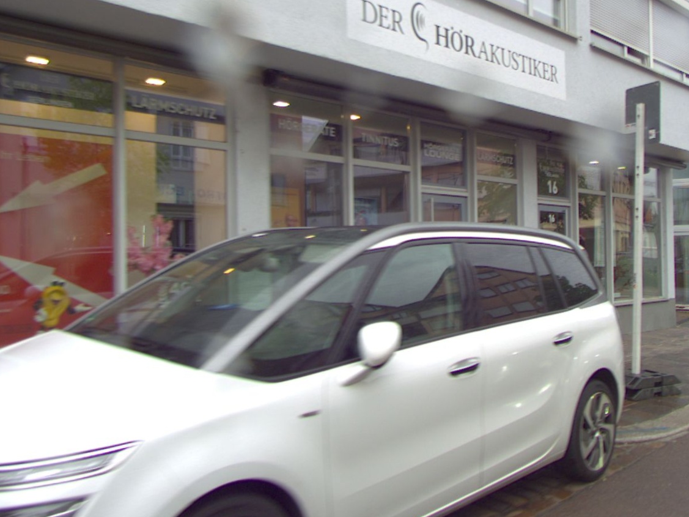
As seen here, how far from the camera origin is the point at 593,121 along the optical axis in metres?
8.95

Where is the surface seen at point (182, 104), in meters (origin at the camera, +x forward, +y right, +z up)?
(6.07, -1.61, 1.48)

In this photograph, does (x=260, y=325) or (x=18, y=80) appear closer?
(x=260, y=325)

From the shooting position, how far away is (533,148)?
31.6 feet

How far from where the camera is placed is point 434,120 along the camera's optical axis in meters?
8.32

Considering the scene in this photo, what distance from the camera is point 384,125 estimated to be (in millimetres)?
8978

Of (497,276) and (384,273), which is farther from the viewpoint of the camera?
(497,276)

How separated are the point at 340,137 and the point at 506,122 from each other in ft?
8.85

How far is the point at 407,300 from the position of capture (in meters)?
3.59

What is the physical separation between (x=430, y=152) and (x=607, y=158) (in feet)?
15.5

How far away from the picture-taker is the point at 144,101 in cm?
584

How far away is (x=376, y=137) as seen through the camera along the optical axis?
7.66 meters

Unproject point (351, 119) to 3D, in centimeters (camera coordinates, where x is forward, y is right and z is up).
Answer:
(862, 11, 191)

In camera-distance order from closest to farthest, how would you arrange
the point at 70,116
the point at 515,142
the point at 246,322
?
the point at 246,322 → the point at 70,116 → the point at 515,142

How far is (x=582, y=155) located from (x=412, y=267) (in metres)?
9.72

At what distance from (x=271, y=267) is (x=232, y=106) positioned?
3.71 meters

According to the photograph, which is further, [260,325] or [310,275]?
[260,325]

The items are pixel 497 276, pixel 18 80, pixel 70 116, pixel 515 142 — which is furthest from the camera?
pixel 515 142

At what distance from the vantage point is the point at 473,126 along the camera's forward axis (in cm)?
874

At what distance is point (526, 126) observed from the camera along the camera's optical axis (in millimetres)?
8859

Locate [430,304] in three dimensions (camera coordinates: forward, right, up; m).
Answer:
(3.44, 0.49, -0.25)

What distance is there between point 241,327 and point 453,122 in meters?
5.56

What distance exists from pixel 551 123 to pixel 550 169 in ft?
3.49
